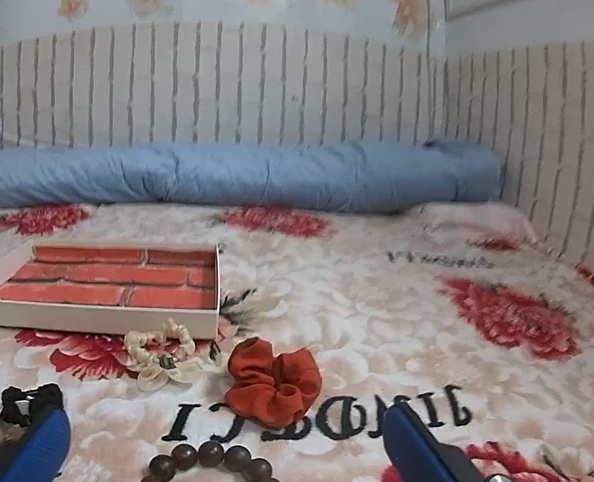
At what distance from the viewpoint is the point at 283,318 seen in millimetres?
456

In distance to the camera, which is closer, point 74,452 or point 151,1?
point 74,452

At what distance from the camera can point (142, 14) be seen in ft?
3.818

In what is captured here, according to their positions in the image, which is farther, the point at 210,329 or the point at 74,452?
the point at 210,329

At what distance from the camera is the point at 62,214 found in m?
0.803

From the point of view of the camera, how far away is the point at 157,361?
31.2cm

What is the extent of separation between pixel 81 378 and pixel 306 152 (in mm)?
958

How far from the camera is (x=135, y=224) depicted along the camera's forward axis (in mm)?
776

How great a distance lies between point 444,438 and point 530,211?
3.268 feet

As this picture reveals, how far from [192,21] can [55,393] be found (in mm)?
1373

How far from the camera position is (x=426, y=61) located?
1.426 metres

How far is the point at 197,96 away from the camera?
4.290 feet

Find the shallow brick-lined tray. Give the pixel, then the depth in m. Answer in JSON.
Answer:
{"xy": [76, 315], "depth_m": 0.349}

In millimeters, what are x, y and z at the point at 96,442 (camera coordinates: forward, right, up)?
(223, -145, -149)

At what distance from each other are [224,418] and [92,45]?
143.5 cm

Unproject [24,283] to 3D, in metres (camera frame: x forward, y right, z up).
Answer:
(0.440, -0.388, -0.051)

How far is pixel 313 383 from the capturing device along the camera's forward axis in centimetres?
29.7

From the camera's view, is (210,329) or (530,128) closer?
(210,329)
